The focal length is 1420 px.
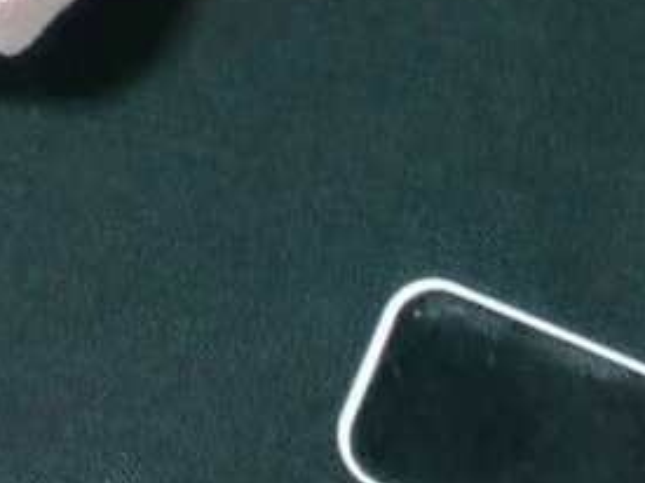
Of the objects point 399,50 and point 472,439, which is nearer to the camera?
point 472,439

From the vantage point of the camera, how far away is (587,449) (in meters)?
0.377

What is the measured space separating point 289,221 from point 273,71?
4.5 cm

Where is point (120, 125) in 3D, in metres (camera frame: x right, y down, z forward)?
(-0.060, -0.034, 0.422)

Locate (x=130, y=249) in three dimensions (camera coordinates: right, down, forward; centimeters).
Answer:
(-5.6, 0.2, 41.7)

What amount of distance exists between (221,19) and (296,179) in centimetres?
5.4

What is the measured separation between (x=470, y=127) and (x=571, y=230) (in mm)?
42

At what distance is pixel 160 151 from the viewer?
1.381 ft

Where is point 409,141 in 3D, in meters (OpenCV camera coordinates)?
(0.026, -0.029, 0.419)

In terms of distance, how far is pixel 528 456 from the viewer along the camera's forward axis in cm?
37.8

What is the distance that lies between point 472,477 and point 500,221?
78mm

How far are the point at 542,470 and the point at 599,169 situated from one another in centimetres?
9.2

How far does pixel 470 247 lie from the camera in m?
0.415

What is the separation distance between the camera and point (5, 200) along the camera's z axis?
420 mm

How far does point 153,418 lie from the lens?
41.1cm

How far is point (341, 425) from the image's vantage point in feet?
1.321

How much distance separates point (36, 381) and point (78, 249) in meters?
0.039

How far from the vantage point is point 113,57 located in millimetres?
425

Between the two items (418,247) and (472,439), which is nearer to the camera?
(472,439)

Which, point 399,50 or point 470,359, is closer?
point 470,359

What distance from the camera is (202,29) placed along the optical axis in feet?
1.396
